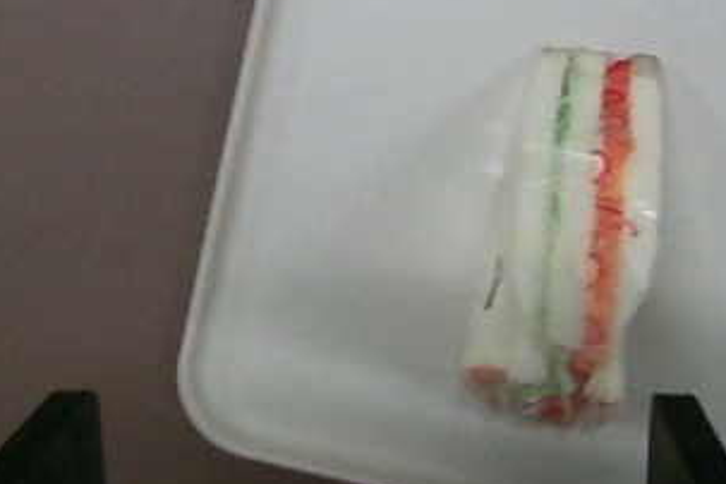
The sandwich at pixel [571, 240] measures 5.9 cm across.
The span of the sandwich at pixel [571, 240] along its longest direction is 14.3 cm.
In camera coordinates, the sandwich at pixel [571, 240] has a depth of 32.6 cm.
